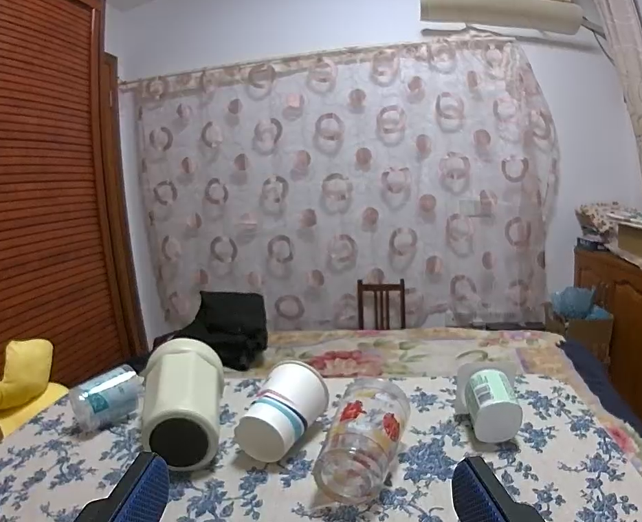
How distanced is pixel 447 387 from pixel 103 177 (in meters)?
1.314

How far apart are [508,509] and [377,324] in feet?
7.069

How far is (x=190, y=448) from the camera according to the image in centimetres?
32.1

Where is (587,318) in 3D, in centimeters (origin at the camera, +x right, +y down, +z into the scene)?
(117.7, 19.7, 159.4)

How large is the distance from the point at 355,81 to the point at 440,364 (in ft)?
5.032

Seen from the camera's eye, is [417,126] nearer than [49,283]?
No

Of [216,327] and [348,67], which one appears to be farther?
[348,67]

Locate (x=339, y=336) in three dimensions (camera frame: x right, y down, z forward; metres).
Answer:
(0.066, 0.274, 1.522)

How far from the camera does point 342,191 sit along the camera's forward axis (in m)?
2.154

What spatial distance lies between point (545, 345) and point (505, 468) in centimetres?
109.9

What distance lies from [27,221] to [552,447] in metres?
1.232

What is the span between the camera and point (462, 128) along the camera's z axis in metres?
2.012

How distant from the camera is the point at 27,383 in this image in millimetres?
641

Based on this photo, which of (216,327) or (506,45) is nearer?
(216,327)

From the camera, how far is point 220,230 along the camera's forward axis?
225.5 centimetres

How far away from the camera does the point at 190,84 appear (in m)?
2.176

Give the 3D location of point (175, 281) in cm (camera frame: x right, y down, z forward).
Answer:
(-82.9, 9.9, 232.7)

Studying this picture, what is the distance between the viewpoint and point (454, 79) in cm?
198.7

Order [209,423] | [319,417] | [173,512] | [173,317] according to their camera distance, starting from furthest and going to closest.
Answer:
[173,317]
[319,417]
[209,423]
[173,512]

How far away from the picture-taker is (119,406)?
1.369 feet

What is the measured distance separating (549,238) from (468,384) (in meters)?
1.979

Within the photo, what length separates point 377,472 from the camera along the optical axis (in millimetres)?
265

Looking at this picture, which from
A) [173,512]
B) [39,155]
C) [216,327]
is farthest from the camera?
[216,327]
